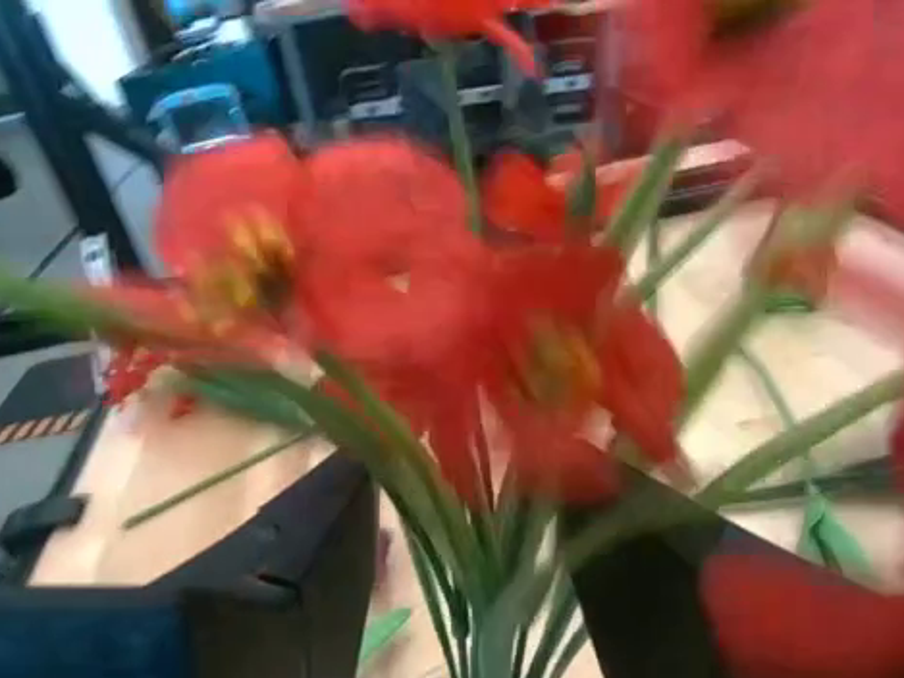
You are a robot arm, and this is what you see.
### How far are the gripper fingertips from the leaf at pixel 386,625? Measure in centimetres.
about 24.6 cm

### Is the gripper's aim off the long green stem at pixel 452,114 by no more than 3 cm?
no

### Measured only along the gripper's pointing direction, how far away from the fingertips is the long green stem at pixel 452,114? Measure in centimetres.
about 35.0 cm

